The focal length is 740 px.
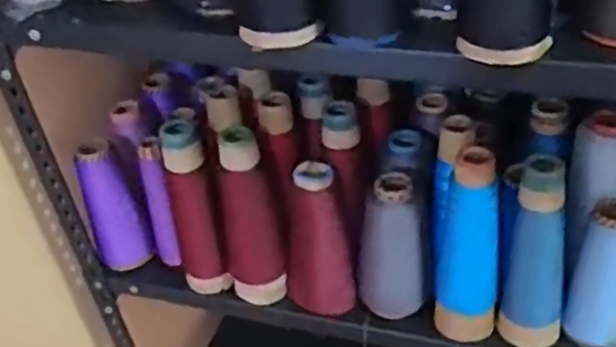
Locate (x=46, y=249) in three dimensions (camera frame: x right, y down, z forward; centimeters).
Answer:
(-32.6, 9.5, 94.1)

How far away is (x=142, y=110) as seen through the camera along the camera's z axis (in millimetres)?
919

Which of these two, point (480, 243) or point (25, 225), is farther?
point (25, 225)

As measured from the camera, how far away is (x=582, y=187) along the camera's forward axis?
0.75 metres

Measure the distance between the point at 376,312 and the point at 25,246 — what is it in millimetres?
427

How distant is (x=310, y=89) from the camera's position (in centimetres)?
84.1

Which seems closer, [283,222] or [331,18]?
[331,18]

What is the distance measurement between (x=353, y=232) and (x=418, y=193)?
90 millimetres

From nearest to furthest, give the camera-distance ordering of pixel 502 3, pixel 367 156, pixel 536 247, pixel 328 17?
pixel 502 3 → pixel 328 17 → pixel 536 247 → pixel 367 156

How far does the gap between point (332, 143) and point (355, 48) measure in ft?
0.64

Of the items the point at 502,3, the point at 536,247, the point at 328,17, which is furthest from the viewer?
the point at 536,247

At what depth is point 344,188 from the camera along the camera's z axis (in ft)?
2.71

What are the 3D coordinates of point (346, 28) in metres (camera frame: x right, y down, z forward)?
(0.032, -0.121, 0.618)

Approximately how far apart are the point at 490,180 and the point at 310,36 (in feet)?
0.73

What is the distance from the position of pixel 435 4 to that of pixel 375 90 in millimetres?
252

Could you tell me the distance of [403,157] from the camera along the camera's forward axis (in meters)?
0.82

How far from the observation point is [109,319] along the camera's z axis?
3.375ft

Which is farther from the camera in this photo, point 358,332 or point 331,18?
point 358,332

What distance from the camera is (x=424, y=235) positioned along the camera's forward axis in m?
0.79

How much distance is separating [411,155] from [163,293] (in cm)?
37.5

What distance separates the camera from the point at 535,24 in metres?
0.56

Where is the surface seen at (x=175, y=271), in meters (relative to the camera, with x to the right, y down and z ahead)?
(-0.170, 0.125, 0.958)

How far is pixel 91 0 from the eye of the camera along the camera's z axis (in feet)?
2.38
